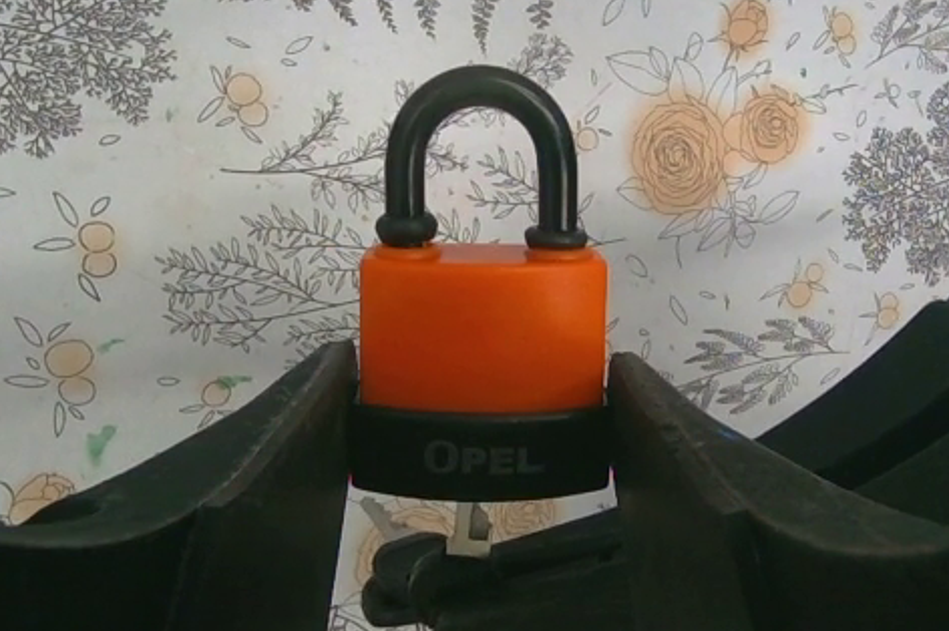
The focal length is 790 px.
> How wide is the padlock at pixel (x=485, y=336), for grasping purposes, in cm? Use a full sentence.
Side to side, the width of the padlock at pixel (x=485, y=336) is about 4.0 centimeters.
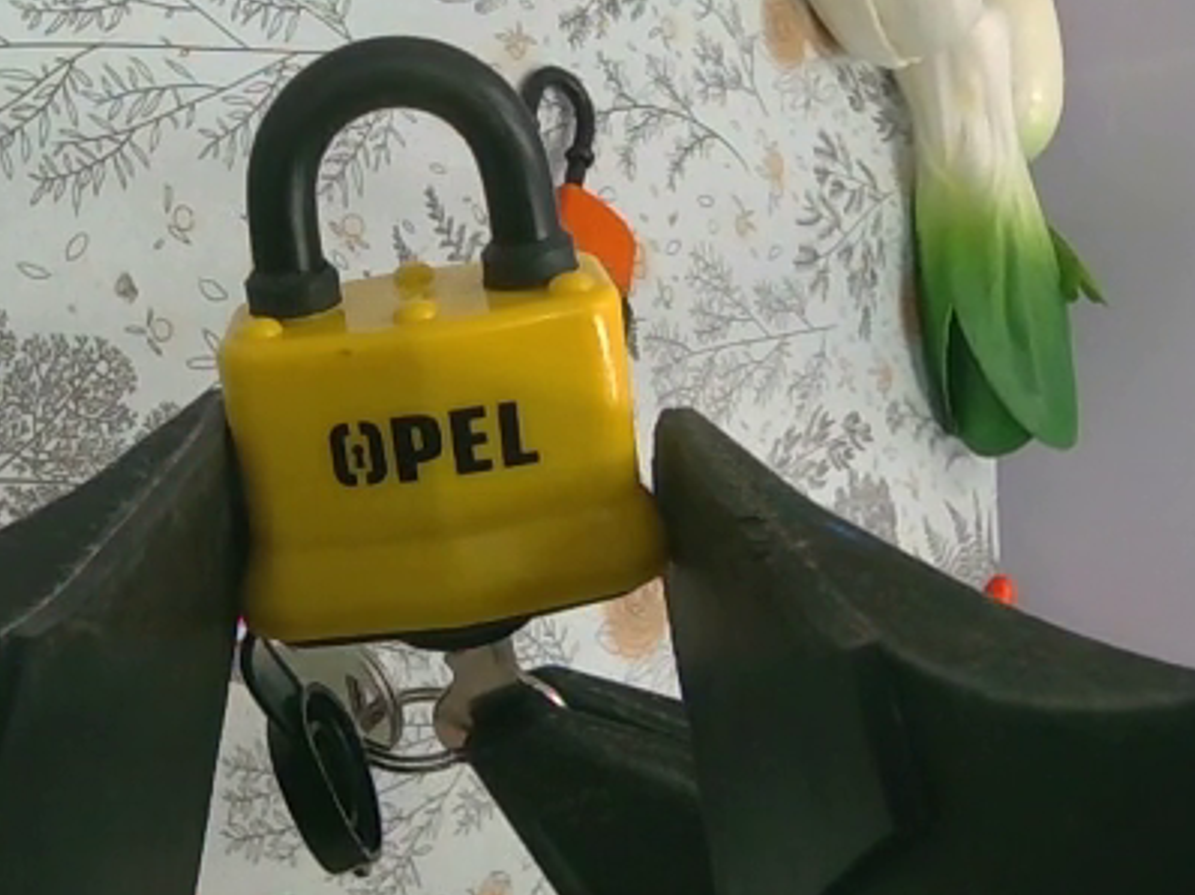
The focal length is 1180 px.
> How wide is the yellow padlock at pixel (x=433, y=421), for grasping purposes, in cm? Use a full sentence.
Side to side, the width of the yellow padlock at pixel (x=433, y=421) is about 4.3 centimeters.
